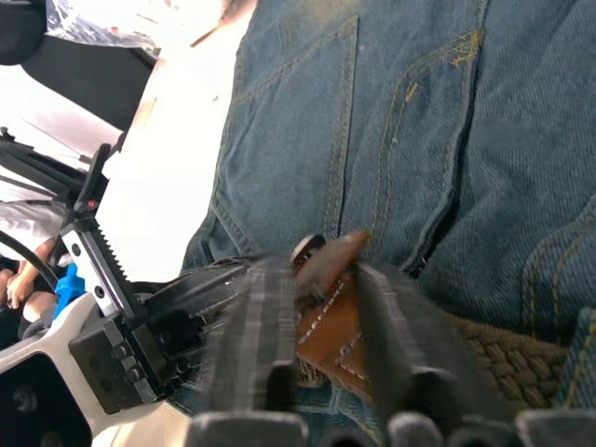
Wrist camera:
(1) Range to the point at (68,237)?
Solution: Approx. 14.1 cm.
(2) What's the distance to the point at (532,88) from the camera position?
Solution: Approx. 14.2 cm.
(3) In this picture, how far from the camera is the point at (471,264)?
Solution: Approx. 13.2 cm.
